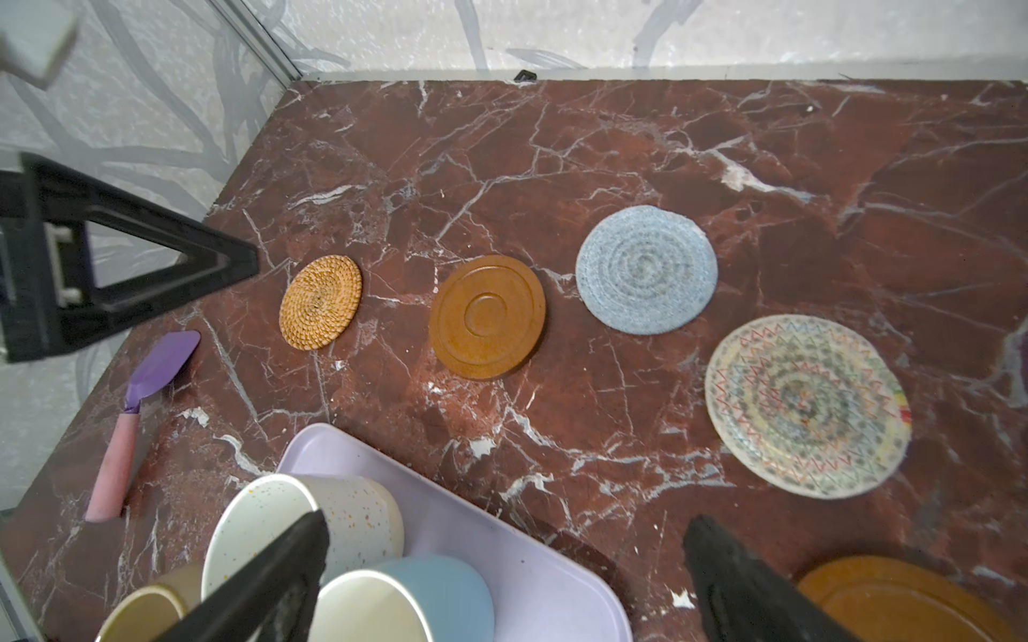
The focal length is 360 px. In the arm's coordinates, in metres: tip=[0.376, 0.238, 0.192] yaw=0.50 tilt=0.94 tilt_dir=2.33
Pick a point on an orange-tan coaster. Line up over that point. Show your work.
Orange-tan coaster: at (323, 295)
Where the gripper would land: (584, 509)
Offset right in the image ≈ -0.260 m
Offset up in the image ≈ 0.199 m
Image right, in the arm's axes = (cos(yaw), sin(yaw)) = (cos(0.50), sin(0.50)) = (0.878, 0.479)
Image up, in the arm's axes = (-sin(yaw), cos(yaw)) = (-0.479, 0.878)
Move = offset right * image right + offset up * image up = -0.260 * (0.878, 0.479) + 0.199 * (-0.479, 0.878) = (-0.324, 0.050) m
Target = tip + move = (0.376, 0.238) + (-0.324, 0.050) = (0.052, 0.288) m
Length of the move = sqrt((-0.324)^2 + 0.050^2) = 0.328 m
Lined up before moving (within 0.02 m)? 0.328 >= 0.02, so no
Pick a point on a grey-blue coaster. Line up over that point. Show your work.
Grey-blue coaster: at (648, 261)
Where the gripper would land: (584, 509)
Offset right in the image ≈ 0.070 m
Offset up in the image ≈ 0.169 m
Image right, in the arm's axes = (cos(yaw), sin(yaw)) = (cos(0.50), sin(0.50)) = (0.878, 0.479)
Image up, in the arm's axes = (-sin(yaw), cos(yaw)) = (-0.479, 0.878)
Move = offset right * image right + offset up * image up = 0.070 * (0.878, 0.479) + 0.169 * (-0.479, 0.878) = (-0.019, 0.182) m
Target = tip + move = (0.376, 0.238) + (-0.019, 0.182) = (0.357, 0.420) m
Length of the move = sqrt((-0.019)^2 + 0.182^2) = 0.183 m
Lined up before moving (within 0.02 m)? 0.183 >= 0.02, so no
